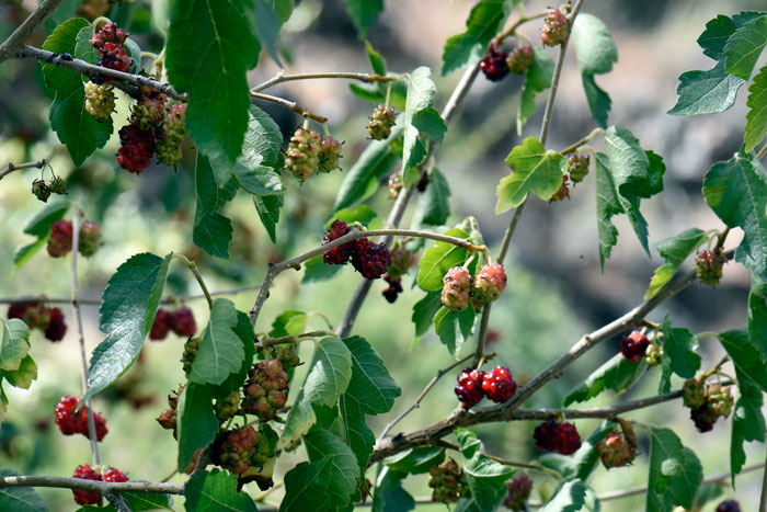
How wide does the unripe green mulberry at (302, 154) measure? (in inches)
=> I'd say 0.4in.
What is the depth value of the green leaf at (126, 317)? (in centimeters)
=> Looks like 31.0cm.
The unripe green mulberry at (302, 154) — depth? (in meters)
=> Roughly 0.331m.
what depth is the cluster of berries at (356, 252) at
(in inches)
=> About 13.8in from the camera.
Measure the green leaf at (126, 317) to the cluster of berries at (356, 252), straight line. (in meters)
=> That's roughly 0.075m.
